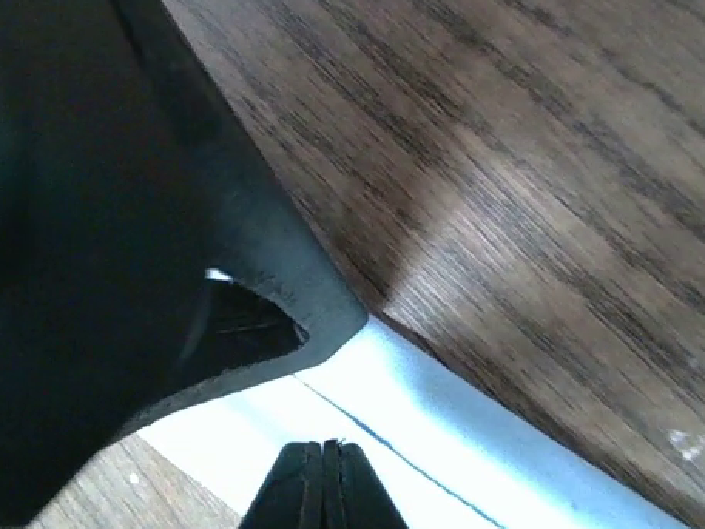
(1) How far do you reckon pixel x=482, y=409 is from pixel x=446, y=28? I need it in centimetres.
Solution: 6.7
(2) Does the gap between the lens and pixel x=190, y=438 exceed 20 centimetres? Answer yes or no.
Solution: no
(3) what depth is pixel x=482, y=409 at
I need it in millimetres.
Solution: 110
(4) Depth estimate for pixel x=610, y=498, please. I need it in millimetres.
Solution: 104
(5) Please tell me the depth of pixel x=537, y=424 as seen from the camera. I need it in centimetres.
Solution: 10.8
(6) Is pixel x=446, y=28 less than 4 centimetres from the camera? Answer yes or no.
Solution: no
